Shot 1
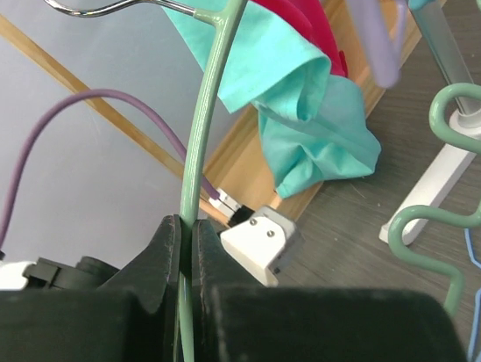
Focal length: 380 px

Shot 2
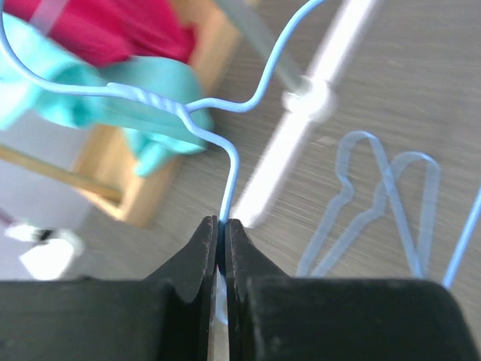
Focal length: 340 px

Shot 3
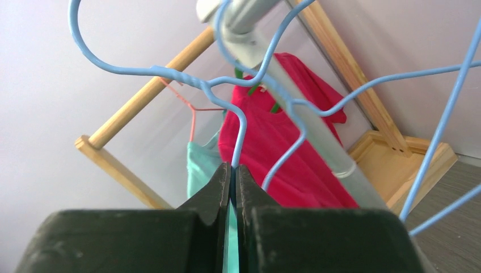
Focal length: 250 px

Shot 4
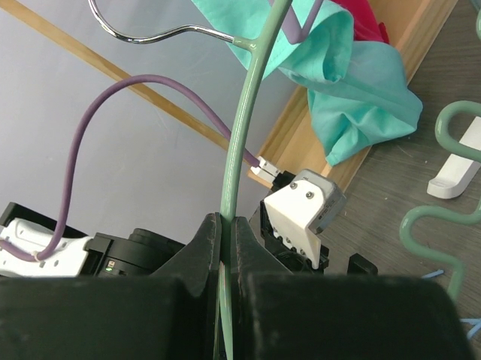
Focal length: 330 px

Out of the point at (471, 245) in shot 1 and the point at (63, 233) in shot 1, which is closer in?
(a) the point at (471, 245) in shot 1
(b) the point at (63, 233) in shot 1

(a)

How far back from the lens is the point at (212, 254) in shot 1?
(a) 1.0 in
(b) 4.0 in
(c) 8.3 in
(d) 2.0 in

(b)

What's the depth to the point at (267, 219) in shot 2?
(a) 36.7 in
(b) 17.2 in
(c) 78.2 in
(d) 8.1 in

(b)

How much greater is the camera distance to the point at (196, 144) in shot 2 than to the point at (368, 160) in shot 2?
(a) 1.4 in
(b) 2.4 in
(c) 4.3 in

(b)

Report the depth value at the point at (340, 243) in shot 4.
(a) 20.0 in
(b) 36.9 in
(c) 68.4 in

(a)

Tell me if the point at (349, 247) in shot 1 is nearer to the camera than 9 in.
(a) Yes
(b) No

(b)

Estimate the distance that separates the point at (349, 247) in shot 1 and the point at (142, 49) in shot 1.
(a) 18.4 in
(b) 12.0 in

(a)

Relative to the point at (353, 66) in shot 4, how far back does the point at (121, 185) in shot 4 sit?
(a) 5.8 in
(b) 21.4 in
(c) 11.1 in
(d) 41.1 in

(c)

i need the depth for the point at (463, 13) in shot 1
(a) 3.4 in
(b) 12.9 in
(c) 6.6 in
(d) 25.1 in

(d)

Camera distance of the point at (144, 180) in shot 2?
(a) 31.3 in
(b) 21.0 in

(b)

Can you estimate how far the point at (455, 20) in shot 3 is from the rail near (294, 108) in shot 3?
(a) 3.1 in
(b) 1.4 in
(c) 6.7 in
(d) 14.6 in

(d)

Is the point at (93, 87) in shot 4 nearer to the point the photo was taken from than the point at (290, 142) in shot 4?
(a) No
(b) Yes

(b)

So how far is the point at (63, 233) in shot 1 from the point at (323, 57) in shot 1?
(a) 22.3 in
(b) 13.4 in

(a)

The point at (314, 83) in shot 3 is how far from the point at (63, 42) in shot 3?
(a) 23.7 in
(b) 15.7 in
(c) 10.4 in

(a)

